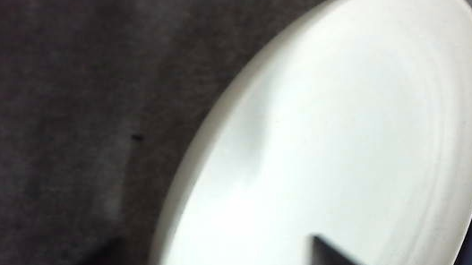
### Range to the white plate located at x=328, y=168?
17.7cm.

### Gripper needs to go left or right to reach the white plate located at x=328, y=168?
Right.

